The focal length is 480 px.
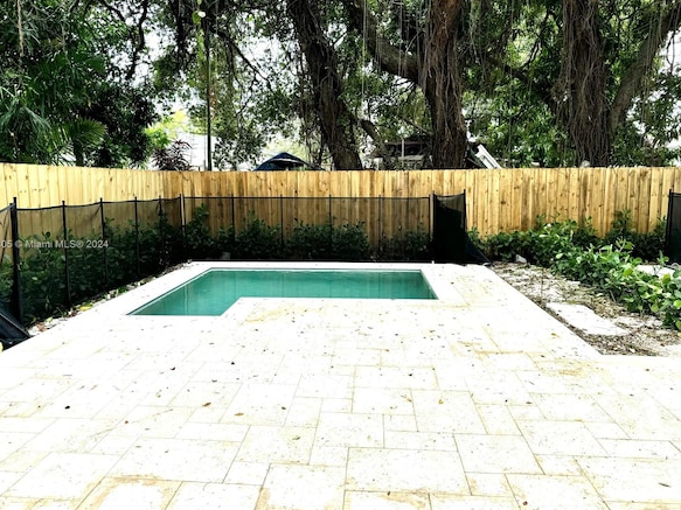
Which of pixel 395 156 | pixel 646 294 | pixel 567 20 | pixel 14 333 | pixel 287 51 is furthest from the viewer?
pixel 395 156

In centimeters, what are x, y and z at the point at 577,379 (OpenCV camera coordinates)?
(157, 83, 322)

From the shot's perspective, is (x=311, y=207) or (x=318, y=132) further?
(x=318, y=132)

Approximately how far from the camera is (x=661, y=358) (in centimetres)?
361

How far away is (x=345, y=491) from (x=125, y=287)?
509cm

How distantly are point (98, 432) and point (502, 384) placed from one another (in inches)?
94.9

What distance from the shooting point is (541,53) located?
389 inches

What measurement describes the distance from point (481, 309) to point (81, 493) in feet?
13.1

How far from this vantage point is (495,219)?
8.46 meters

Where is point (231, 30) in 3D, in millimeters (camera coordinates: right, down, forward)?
(-2200, -4542, 9592)

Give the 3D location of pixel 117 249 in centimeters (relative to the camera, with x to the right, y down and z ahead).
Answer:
(-283, -8, 604)

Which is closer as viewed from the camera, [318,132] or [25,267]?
[25,267]

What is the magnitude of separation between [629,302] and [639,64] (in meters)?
5.54

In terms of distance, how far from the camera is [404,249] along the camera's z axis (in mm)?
8347

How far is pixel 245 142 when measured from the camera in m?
12.1

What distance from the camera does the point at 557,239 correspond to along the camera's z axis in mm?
7579

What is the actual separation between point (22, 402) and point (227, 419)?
4.22 ft

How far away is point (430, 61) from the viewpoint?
8.05m

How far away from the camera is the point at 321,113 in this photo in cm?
966

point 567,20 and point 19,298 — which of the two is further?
point 567,20

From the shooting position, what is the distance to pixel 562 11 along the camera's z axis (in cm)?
825

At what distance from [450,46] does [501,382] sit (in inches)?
267

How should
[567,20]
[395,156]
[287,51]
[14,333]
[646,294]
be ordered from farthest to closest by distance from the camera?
1. [395,156]
2. [287,51]
3. [567,20]
4. [646,294]
5. [14,333]
